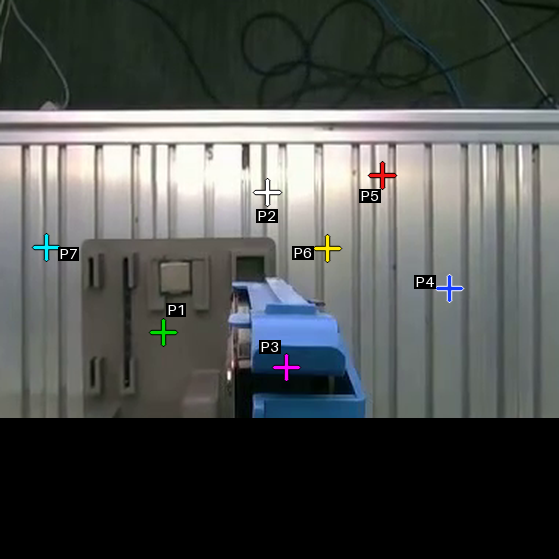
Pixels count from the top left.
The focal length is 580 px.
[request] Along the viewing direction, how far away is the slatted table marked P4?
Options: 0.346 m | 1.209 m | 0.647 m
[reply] 0.647 m
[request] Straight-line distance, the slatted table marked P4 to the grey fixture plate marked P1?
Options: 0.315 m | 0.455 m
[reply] 0.315 m
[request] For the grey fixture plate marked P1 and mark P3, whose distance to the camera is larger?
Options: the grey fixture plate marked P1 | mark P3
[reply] the grey fixture plate marked P1
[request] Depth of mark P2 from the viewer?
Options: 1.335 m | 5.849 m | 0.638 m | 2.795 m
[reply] 0.638 m
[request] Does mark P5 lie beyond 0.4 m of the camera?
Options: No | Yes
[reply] Yes
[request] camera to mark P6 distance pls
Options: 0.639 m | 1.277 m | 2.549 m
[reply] 0.639 m
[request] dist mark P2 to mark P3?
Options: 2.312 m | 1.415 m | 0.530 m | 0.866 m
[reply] 0.530 m
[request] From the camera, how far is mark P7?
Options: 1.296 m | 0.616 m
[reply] 0.616 m
